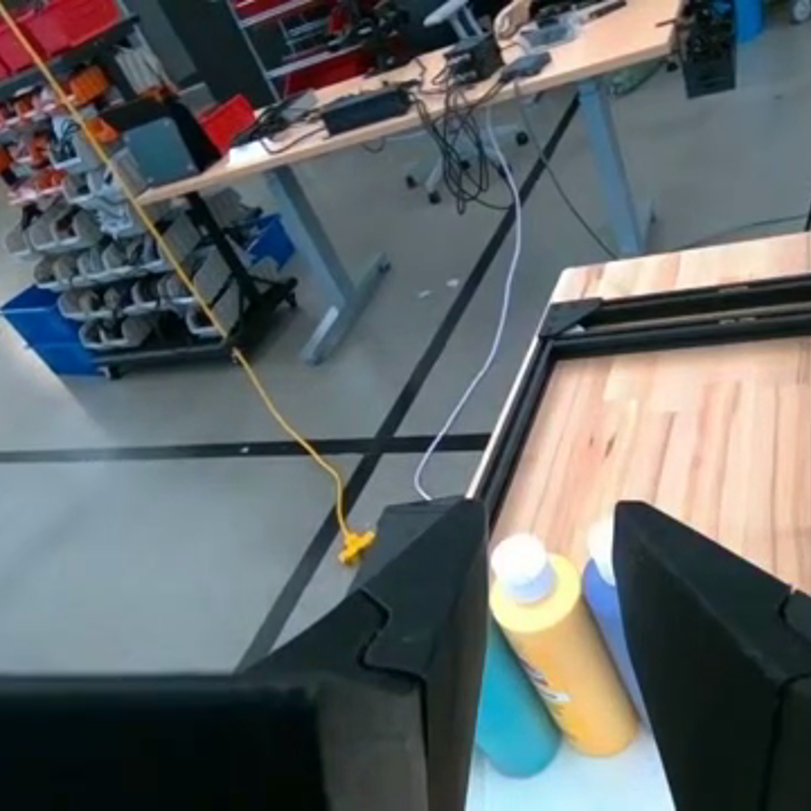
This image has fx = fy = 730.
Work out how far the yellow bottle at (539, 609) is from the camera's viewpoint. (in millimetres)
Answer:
Roughly 358 millimetres.
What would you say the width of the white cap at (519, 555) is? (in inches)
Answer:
Roughly 1.0 inches.
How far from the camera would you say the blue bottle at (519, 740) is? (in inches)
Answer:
Roughly 16.3 inches.
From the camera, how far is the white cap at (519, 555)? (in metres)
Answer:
Roughly 0.356 metres.
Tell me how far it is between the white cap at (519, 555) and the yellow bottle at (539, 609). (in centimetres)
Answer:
Roughly 2.9 centimetres.
